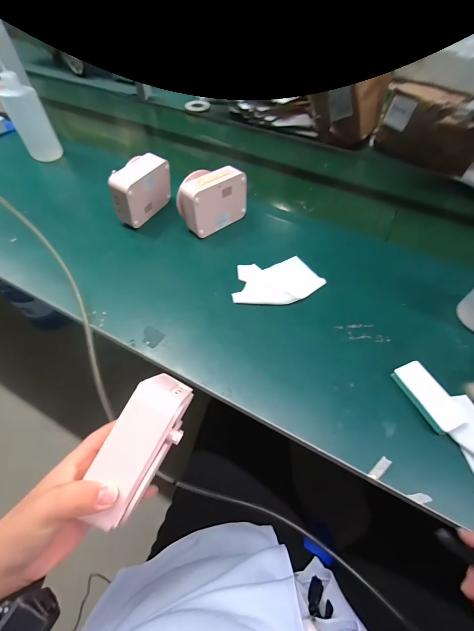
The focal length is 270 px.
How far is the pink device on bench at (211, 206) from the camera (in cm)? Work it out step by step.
Endpoints: (202, 170), (202, 238)
True span ≈ 13.9 cm
Span in pixels = 238 − 170 = 68 px
Depth = focal length × true span ÷ span in pixels = 270 × 13.9 ÷ 68 = 55.2 cm
